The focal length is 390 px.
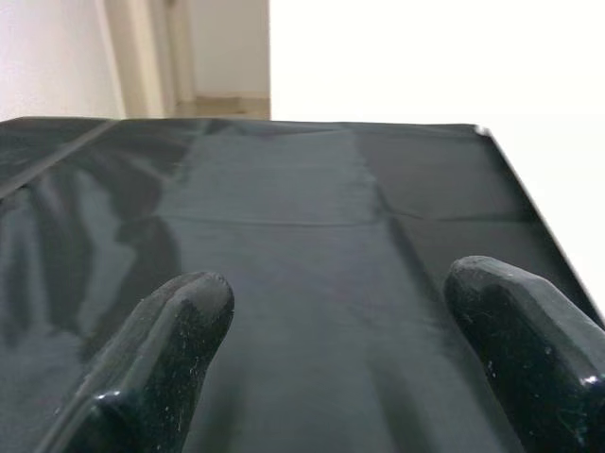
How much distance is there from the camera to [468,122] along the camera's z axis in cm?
56.6

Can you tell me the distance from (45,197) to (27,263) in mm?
100

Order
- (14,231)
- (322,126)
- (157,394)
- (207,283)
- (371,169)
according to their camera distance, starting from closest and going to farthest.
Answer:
(157,394) < (207,283) < (14,231) < (371,169) < (322,126)

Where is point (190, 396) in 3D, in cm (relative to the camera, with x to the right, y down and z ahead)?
(-2.3, 3.4, 7.6)

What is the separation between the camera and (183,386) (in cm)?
7.3

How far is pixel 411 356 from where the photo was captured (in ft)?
0.605

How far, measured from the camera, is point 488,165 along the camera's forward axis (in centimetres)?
41.1

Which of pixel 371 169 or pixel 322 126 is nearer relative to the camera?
pixel 371 169

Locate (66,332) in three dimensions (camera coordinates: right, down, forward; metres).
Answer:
(-0.120, 0.052, 0.191)

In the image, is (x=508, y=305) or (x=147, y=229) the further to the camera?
(x=147, y=229)

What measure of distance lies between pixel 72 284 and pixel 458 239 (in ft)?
0.837

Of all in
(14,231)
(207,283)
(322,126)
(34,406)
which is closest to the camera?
(207,283)

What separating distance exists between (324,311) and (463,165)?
281 millimetres

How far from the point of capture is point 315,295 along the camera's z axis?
0.219 m

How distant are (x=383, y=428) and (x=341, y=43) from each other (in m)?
0.501

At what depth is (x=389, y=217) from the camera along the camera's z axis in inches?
12.06

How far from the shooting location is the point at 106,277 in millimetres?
229

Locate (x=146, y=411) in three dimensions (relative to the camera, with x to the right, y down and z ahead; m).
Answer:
(-0.025, 0.029, 0.061)

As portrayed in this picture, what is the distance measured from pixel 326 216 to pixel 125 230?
14.9 centimetres

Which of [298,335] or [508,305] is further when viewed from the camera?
[298,335]

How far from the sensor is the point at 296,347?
186mm

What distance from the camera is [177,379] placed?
0.070m

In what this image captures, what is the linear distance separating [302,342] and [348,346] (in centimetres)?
2.3
